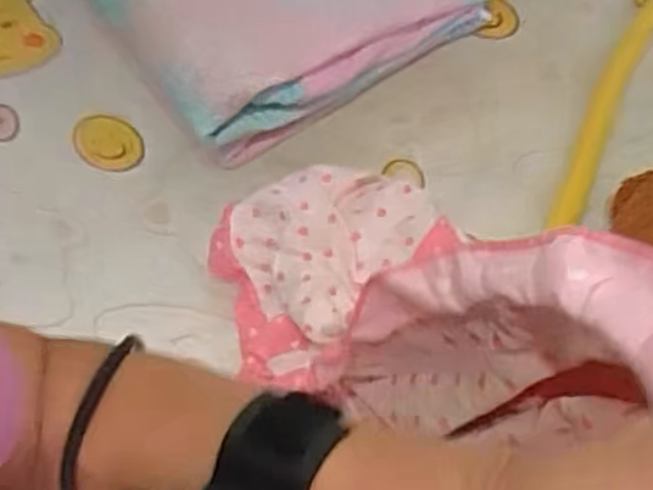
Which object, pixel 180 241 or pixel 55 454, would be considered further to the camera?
pixel 180 241

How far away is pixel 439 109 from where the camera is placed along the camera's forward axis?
1174 mm

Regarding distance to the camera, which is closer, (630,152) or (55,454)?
(55,454)

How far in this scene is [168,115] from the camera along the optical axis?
1.134 metres

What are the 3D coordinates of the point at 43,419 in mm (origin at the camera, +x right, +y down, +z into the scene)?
(-105, 66, 296)

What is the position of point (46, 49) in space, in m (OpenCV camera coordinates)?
(-0.409, -0.281, 1.222)

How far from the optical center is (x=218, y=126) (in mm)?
1035

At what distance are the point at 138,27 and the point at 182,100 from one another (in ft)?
0.575

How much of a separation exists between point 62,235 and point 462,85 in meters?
0.601

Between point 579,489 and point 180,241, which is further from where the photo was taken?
point 180,241

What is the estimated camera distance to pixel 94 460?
0.917 ft

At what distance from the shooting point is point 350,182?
3.247 feet

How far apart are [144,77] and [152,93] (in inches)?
1.00

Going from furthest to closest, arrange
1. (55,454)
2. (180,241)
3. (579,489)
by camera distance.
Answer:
(180,241) → (55,454) → (579,489)

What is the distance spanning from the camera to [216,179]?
3.572 feet

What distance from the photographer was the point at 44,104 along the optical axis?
118.1 centimetres

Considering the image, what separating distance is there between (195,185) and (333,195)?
0.212 m

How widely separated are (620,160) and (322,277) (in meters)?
0.496

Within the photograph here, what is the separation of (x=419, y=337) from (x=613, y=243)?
0.225m

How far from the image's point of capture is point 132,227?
106.6 cm

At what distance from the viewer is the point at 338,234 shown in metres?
0.942

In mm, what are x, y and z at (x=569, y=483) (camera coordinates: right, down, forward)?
(73, 72, 229)

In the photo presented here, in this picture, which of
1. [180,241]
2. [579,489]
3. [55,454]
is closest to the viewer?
[579,489]
